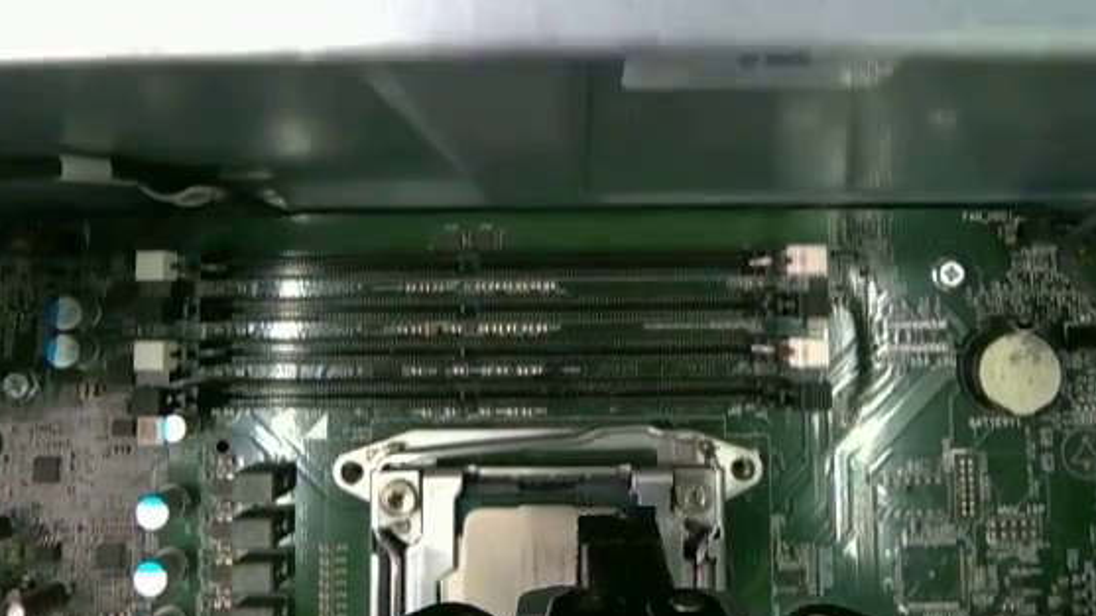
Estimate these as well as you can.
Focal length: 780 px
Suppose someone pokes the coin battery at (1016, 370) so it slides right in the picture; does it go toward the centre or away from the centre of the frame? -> away from the centre
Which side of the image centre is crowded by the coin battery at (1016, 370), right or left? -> right
